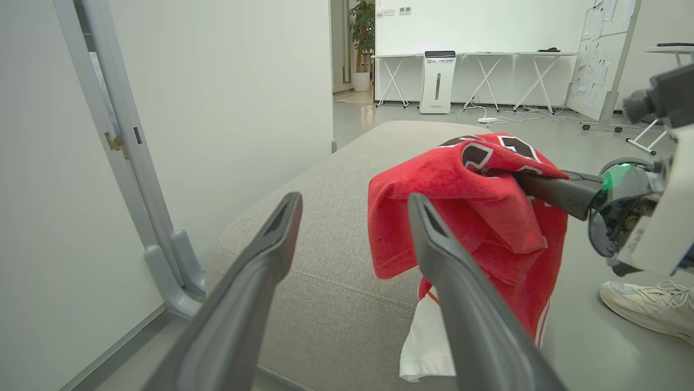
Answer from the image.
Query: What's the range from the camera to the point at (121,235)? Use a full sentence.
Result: Along the camera's viewing axis, the point at (121,235) is 514mm out.
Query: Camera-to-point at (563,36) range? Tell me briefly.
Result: Measured from the camera, the point at (563,36) is 2536mm away.
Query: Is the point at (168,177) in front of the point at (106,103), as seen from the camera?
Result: no
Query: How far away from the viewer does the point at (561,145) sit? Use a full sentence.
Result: The z-distance from the camera to the point at (561,145) is 1842mm.
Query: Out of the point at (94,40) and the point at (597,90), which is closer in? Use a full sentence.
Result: Out of the point at (94,40) and the point at (597,90), closest to the camera is the point at (94,40).
